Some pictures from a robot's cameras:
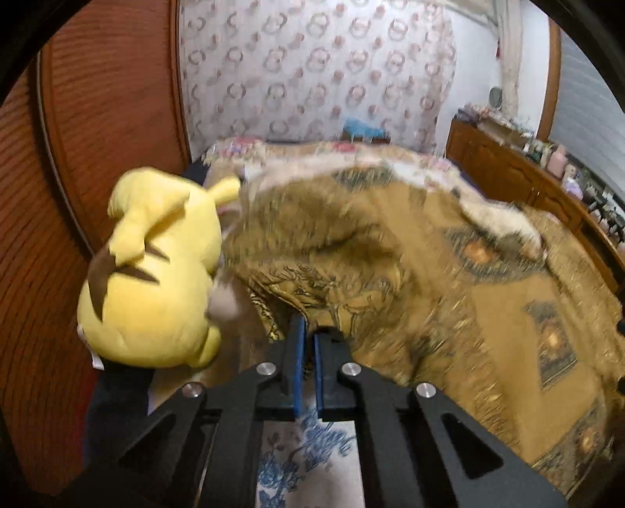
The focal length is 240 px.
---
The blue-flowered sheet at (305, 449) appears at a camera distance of 4.4 inches.
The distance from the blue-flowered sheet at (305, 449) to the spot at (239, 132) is 82.5 inches.
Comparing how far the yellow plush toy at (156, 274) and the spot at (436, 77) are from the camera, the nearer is the yellow plush toy at (156, 274).
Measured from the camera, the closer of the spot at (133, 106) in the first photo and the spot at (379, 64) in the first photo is the spot at (133, 106) in the first photo.
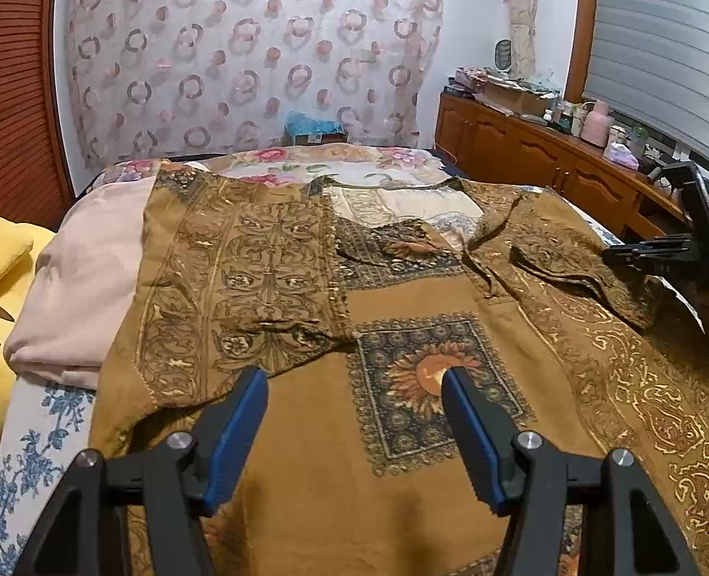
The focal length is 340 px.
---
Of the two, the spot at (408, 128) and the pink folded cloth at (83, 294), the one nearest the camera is the pink folded cloth at (83, 294).
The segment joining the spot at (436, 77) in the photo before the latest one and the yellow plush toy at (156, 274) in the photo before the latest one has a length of 90.8 inches.
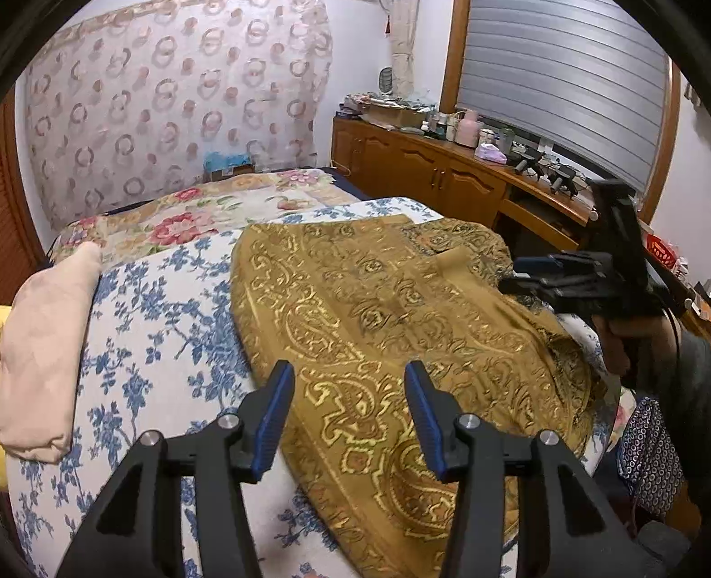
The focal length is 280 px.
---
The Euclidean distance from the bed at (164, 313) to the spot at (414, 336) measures 9.6 inches.
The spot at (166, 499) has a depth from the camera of 1.8 inches.
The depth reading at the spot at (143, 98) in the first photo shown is 21.3 inches.
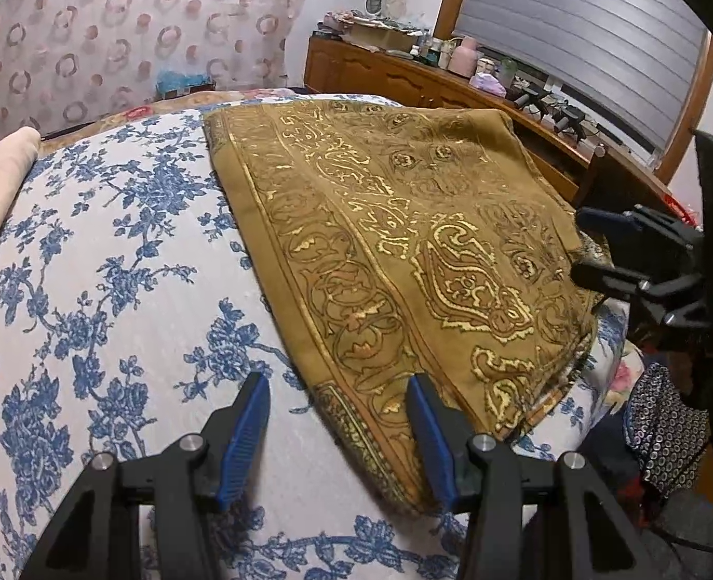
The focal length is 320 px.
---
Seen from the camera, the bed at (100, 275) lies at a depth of 5.5 inches.
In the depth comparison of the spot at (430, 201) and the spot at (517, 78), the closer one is the spot at (430, 201).
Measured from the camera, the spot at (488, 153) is 11.4 inches away.
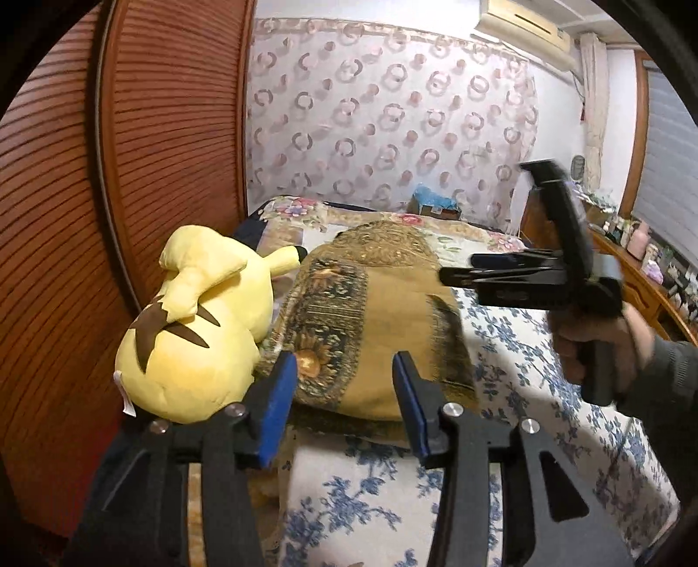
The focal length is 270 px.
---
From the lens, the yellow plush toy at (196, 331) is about 13.5 inches away.
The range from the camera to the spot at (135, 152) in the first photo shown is 22.8 inches.
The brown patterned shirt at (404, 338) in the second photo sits 8.6 inches from the camera.
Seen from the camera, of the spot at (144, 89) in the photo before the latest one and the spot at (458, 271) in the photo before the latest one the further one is the spot at (144, 89) in the photo before the latest one.
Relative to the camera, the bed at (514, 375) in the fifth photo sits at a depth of 10.1 inches.
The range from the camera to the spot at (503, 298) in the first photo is 7.3 inches.
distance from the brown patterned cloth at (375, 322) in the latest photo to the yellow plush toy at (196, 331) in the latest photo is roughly 10.7 inches
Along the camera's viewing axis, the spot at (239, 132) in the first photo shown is 68.9 inches out.
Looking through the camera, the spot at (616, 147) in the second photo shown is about 41.3 inches away.
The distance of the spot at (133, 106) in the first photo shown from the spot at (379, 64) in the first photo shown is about 70.4 inches.
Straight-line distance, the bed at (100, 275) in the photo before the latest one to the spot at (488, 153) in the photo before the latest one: 13.6 inches.
